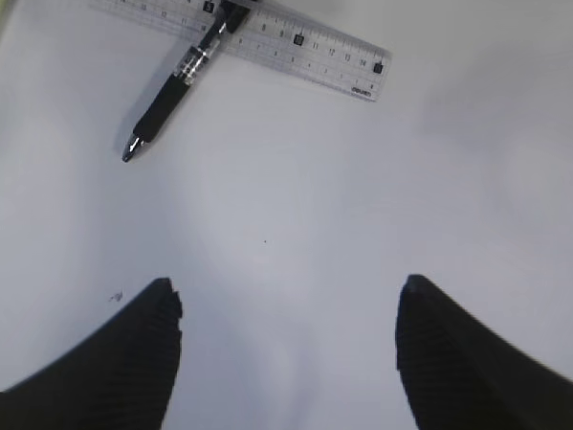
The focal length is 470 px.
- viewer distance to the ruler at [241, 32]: 25.0 cm
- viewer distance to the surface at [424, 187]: 29.1 cm
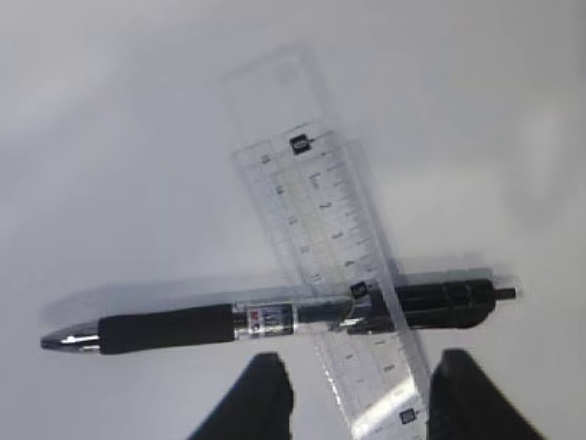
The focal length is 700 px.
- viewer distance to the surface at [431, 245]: 23.0 cm
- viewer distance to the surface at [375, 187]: 22.4 cm
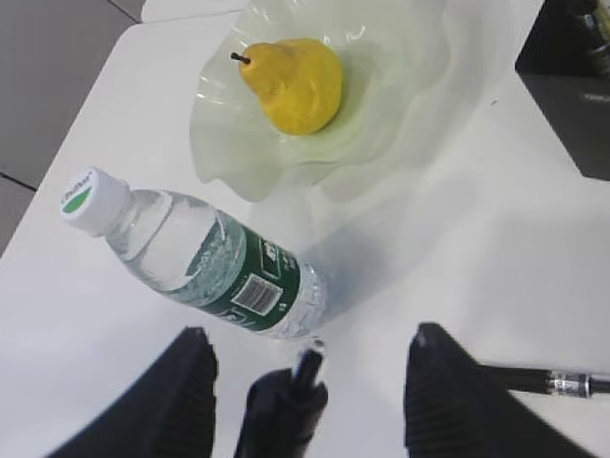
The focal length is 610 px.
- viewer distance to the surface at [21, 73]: 118.0 cm
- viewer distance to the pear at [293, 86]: 44.7 cm
